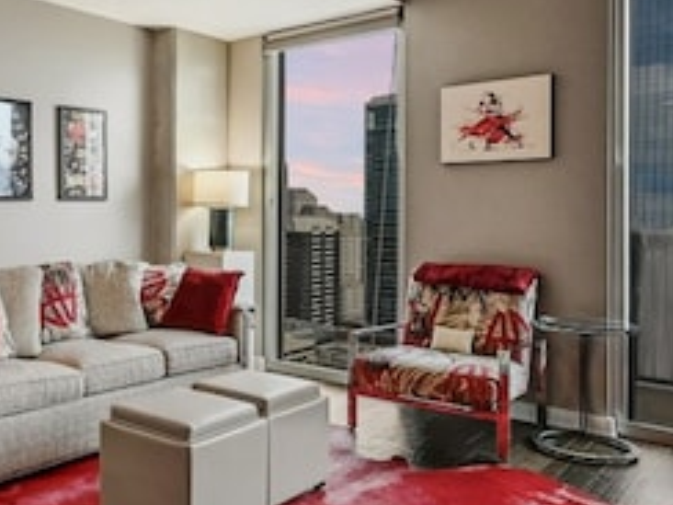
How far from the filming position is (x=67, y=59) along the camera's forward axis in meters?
4.40

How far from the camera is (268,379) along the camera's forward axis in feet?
10.0

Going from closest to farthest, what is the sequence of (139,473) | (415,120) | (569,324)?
1. (139,473)
2. (569,324)
3. (415,120)

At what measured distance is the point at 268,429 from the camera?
2.77 m

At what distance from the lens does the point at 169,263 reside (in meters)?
5.00

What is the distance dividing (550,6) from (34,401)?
3.29 metres

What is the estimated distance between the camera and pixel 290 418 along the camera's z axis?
2.88m

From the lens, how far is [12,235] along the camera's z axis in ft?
13.8

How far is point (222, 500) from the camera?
2.58m

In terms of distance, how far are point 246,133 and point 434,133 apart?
5.31 ft

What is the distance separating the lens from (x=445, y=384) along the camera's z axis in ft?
11.5

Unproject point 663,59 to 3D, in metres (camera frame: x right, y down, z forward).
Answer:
(1.67, -1.01, 3.66)

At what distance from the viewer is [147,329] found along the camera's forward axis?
4197mm

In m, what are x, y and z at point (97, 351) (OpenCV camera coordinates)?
(-1.20, 0.48, 3.57)

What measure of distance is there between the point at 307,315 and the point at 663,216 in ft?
8.45

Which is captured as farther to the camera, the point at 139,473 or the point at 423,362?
the point at 423,362

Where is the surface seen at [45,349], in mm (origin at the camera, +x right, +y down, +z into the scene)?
(-1487, 472, 3632)

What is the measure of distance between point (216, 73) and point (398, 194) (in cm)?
177

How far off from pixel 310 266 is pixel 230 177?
91 centimetres

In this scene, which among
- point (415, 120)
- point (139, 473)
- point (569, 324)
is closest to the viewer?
point (139, 473)

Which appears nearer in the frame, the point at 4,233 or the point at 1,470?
the point at 1,470

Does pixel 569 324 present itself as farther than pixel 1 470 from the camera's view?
Yes

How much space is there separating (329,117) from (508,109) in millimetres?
1457
